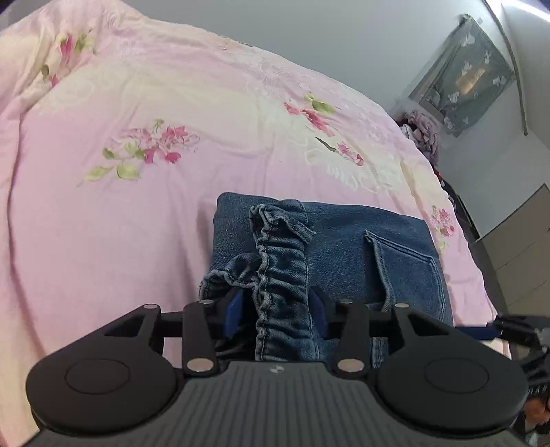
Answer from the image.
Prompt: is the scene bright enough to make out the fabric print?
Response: yes, well lit

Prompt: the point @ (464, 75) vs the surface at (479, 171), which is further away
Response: the surface at (479, 171)

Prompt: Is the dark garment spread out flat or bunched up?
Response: partly folded and bunched up

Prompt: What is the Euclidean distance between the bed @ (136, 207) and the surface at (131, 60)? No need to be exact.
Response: approx. 36 centimeters

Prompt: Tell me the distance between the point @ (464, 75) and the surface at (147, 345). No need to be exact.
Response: approx. 263 centimeters

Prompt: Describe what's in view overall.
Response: A dark navy garment lies on a pale pink sheet with a pink and green floral print. A black two-jaw gripper reaches in from the bottom of the frame. At the right there's a tiled floor, some cloth in the background and part of a person's hand with painted nails.

